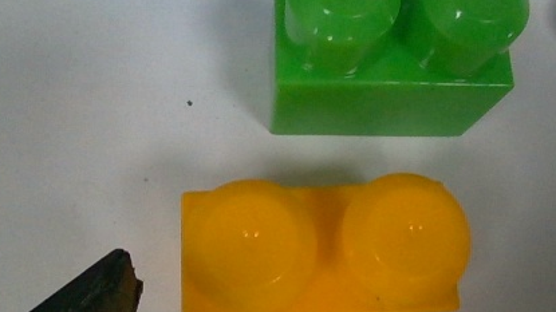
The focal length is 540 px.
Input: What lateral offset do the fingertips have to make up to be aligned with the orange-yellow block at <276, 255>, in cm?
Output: 1.5 centimeters left
